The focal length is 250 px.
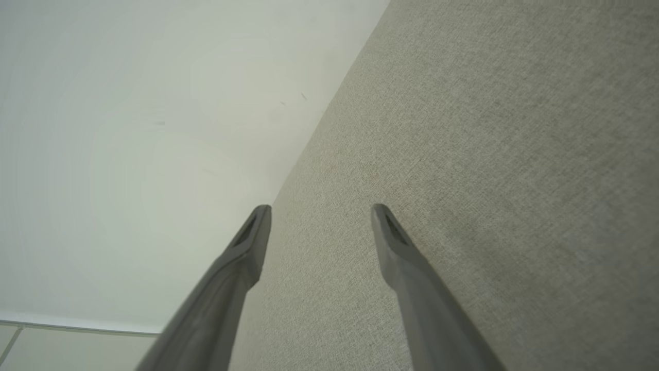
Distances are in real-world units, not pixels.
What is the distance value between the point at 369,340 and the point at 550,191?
0.135 metres

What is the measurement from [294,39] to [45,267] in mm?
952

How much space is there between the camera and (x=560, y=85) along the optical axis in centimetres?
11.4

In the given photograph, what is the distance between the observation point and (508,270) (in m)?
0.113

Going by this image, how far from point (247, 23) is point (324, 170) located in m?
0.331

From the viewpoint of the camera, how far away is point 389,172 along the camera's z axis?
0.193 m

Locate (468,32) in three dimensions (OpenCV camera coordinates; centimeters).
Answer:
(9.7, -10.4, 16.9)

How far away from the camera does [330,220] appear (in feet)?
0.799

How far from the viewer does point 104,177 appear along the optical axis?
1.855 feet

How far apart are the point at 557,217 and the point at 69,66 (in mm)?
683

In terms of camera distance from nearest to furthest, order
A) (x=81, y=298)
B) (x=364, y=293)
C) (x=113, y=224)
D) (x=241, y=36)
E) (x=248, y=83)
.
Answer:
(x=364, y=293) → (x=241, y=36) → (x=248, y=83) → (x=113, y=224) → (x=81, y=298)

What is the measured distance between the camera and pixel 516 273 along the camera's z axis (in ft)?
0.363

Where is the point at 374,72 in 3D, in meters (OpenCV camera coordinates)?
(0.050, -0.120, 0.271)

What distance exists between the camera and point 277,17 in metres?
0.438

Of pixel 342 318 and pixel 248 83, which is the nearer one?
pixel 342 318

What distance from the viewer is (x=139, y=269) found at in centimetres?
76.9

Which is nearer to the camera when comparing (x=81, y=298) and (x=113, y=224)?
(x=113, y=224)

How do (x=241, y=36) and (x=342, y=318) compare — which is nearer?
(x=342, y=318)

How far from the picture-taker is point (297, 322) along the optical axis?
241 mm

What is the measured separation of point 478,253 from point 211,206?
0.665 metres

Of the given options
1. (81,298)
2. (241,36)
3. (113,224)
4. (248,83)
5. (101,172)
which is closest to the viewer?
(241,36)

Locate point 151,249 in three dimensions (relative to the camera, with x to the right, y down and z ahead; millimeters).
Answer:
(-513, 189, 725)

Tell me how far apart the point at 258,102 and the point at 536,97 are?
489 millimetres
